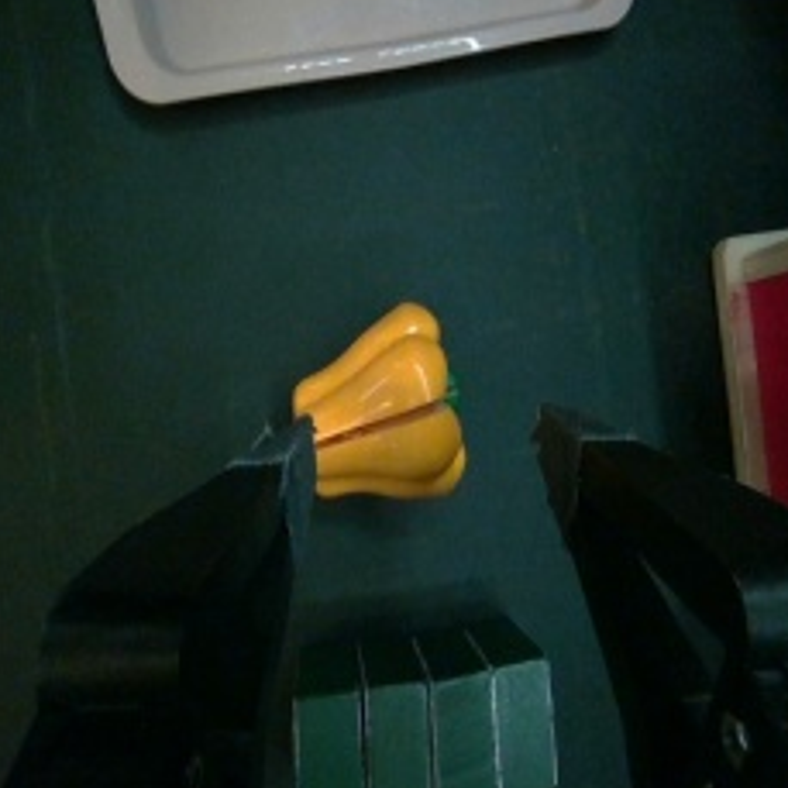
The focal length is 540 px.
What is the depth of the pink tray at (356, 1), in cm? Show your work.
Real span ≈ 22.9 cm
Opposite edges: (98, 17), (624, 17)
Span in pixels = 624 − 98 = 526 px
Depth = focal length × real span ÷ span in pixels = 540 × 22.9 ÷ 526 = 23.5 cm
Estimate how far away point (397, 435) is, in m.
0.195
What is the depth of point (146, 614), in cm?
7.2
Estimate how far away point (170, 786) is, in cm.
6.7
